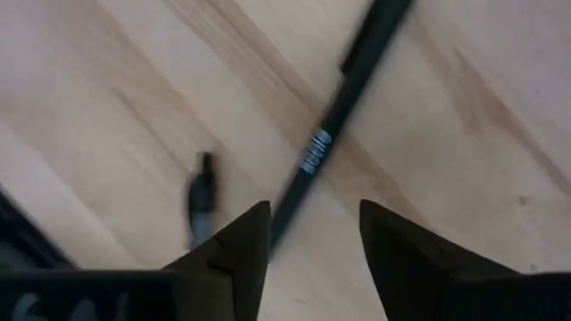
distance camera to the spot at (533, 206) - 10.2 centimeters
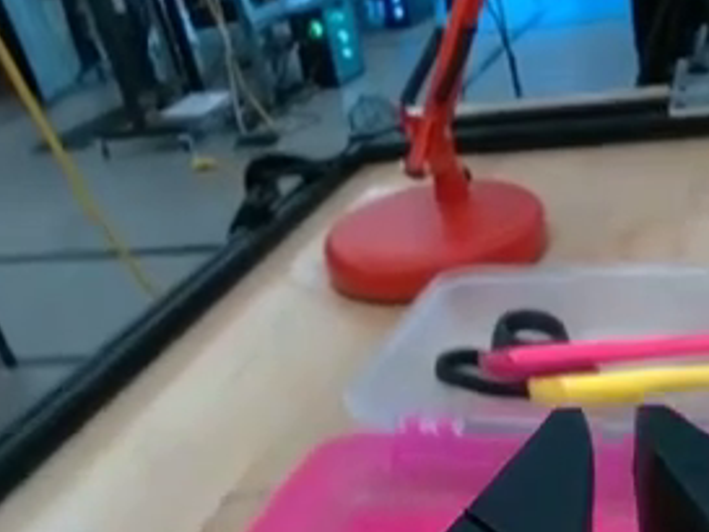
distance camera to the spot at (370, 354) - 48.7 centimeters
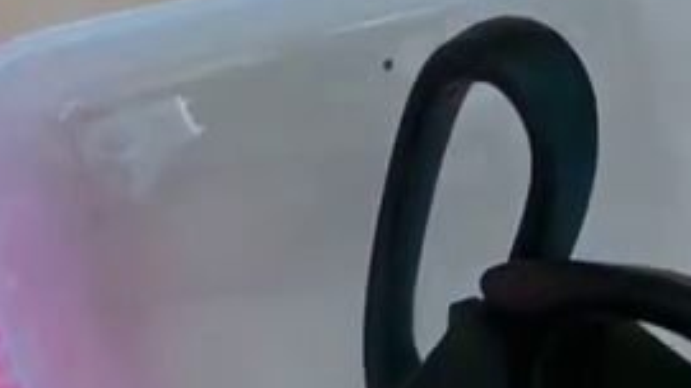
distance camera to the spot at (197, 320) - 16.6 centimeters
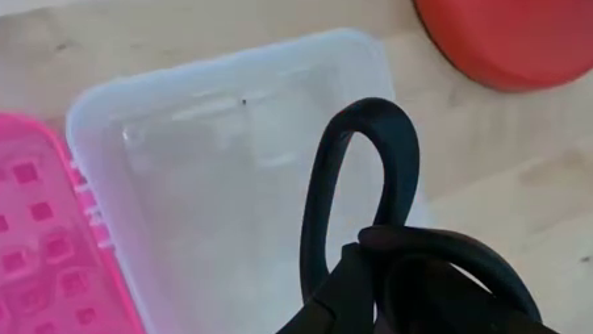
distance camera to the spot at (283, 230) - 22.7 centimeters
